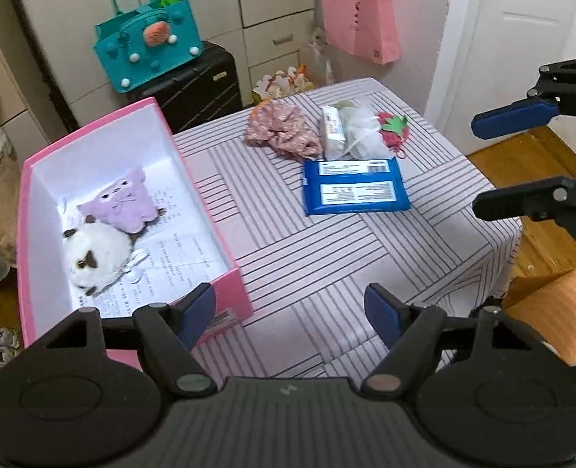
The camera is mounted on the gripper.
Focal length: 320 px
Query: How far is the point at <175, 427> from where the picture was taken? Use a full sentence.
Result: The distance from the camera to the point at <175, 427> is 4.6 centimetres.
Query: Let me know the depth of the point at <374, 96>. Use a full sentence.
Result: The point at <374, 96> is at a depth of 53.0 centimetres.
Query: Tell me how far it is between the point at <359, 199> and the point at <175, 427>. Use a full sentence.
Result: The point at <359, 199> and the point at <175, 427> sit about 36.1 centimetres from each other.
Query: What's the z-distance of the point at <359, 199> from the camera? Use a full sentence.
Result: The depth of the point at <359, 199> is 38.3 centimetres.
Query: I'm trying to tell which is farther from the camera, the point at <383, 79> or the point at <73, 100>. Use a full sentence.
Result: For the point at <383, 79> versus the point at <73, 100>, the deeper object is the point at <383, 79>.
